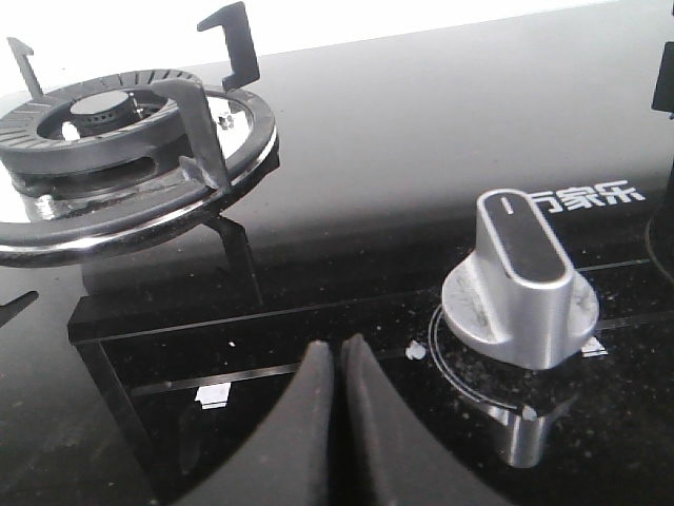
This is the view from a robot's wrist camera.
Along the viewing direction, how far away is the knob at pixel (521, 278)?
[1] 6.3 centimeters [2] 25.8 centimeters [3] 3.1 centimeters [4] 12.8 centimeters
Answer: [4] 12.8 centimeters
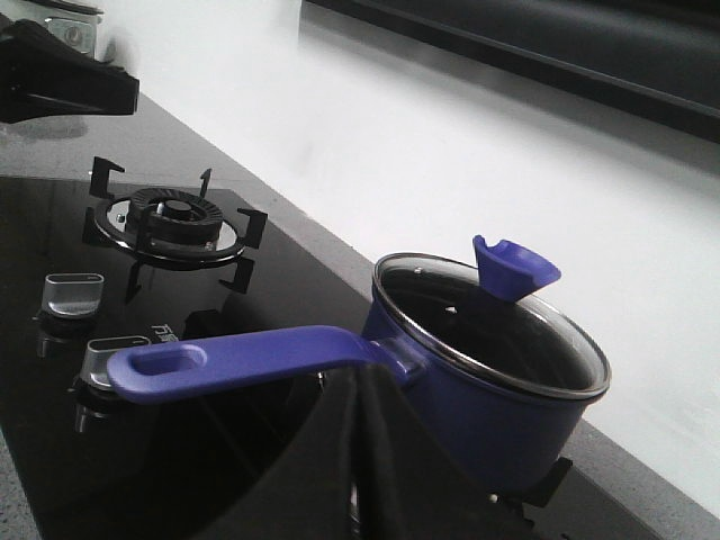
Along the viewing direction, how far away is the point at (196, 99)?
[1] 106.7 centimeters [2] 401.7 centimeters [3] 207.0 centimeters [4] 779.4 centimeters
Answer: [1] 106.7 centimeters
